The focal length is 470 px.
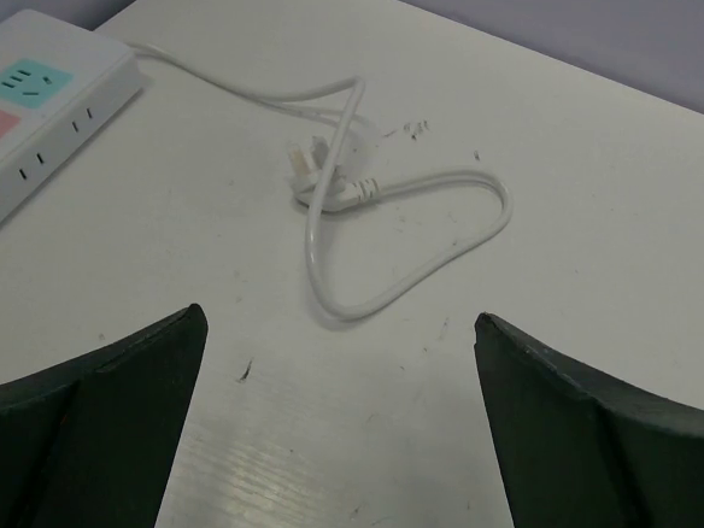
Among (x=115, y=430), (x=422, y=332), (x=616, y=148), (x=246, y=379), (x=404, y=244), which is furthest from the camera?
(x=616, y=148)

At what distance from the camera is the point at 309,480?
20.3cm

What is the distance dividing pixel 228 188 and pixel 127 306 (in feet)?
0.30

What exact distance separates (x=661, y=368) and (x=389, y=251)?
6.73 inches

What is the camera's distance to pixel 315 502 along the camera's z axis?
0.653ft

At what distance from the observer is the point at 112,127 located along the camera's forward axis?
29.7 cm

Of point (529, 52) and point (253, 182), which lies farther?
point (529, 52)

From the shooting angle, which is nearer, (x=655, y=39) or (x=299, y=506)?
(x=299, y=506)

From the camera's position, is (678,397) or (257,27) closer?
(678,397)

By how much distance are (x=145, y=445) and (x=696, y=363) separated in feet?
0.99

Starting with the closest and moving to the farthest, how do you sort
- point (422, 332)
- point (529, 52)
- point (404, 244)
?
point (422, 332) < point (404, 244) < point (529, 52)

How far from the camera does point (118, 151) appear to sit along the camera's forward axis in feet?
0.94

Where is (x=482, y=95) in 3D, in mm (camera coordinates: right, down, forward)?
(108, -139, 389)

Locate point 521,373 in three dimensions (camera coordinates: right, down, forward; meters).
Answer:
(0.039, 0.025, 0.107)

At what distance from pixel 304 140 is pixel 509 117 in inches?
6.79

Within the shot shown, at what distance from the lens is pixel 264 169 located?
300 mm

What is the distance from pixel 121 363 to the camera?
9.8 centimetres

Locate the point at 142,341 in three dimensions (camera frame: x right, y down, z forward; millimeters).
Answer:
(-49, 18, 111)

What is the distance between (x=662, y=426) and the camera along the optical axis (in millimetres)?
66

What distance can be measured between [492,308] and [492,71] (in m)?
0.24

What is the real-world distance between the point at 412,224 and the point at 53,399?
239 mm

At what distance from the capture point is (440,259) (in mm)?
282

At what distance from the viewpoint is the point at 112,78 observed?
0.29 meters
